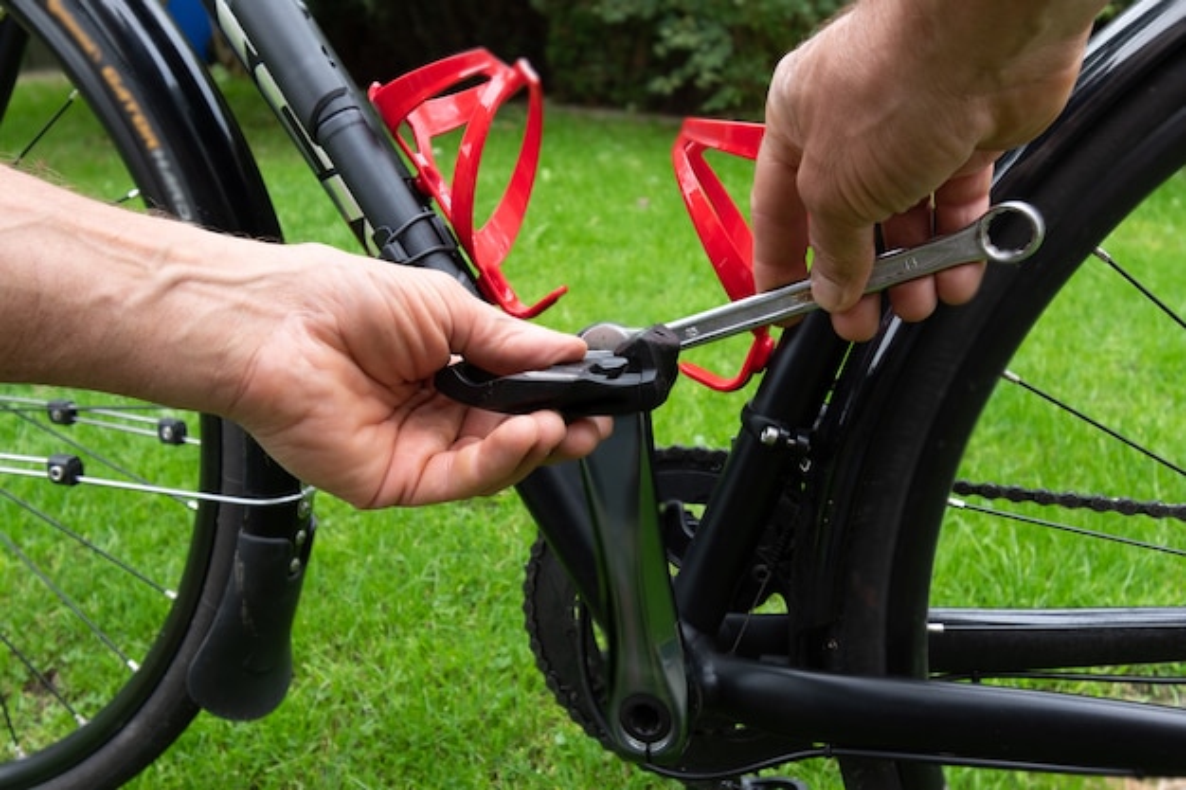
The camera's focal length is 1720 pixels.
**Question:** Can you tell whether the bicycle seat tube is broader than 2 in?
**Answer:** No

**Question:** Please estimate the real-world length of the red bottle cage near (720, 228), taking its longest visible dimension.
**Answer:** My estimate is 5.4 in.

